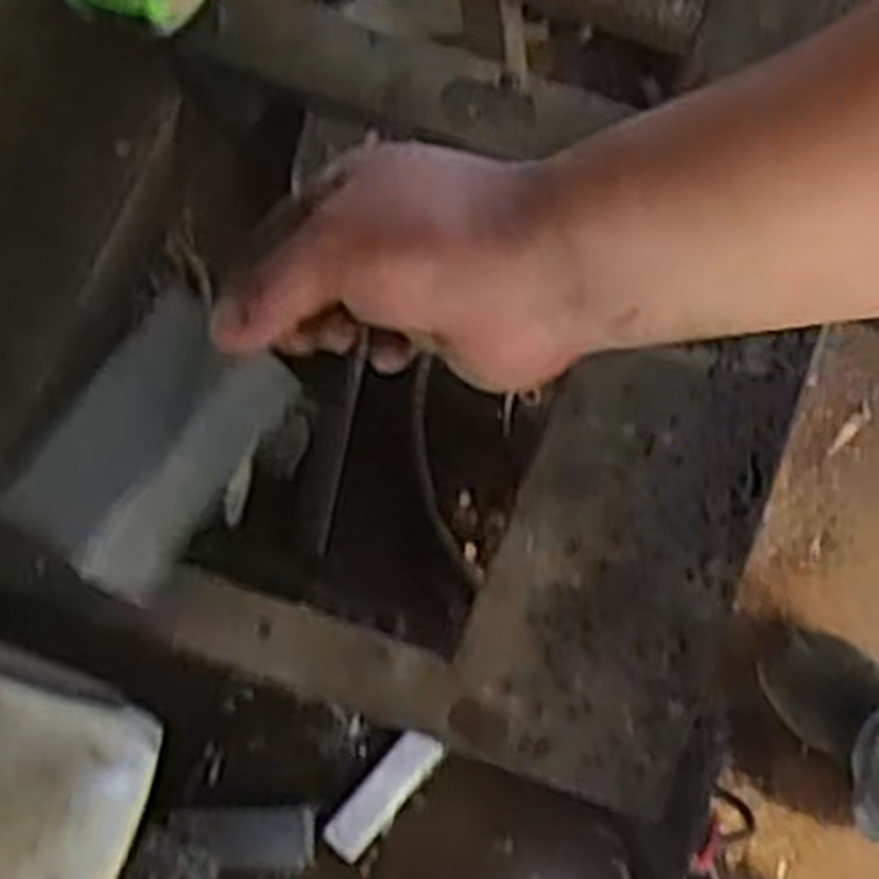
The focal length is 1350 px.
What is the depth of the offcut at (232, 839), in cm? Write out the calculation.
Edges: (167, 835), (316, 830)
Real size ≈ 7.3 cm
Size in pixels = √((316 - 167)² + (835 - 830)²) = 149 px
Distance = focal length × real size / size in pixels = 1350 × 7.3 / 149 = 66.1 cm
